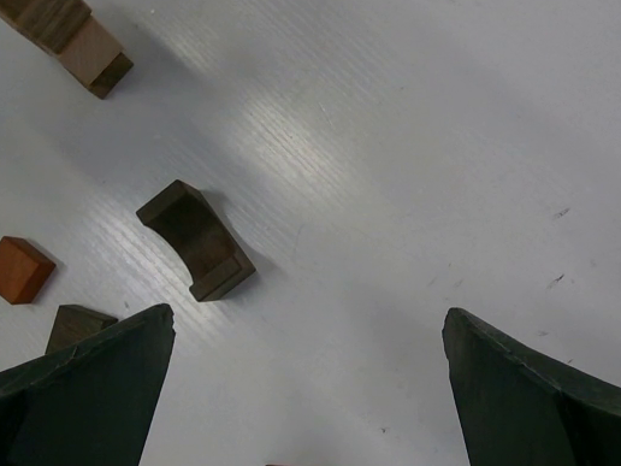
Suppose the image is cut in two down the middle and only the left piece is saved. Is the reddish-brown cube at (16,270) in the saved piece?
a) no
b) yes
b) yes
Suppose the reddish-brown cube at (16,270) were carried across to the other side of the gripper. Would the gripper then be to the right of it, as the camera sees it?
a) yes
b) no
b) no
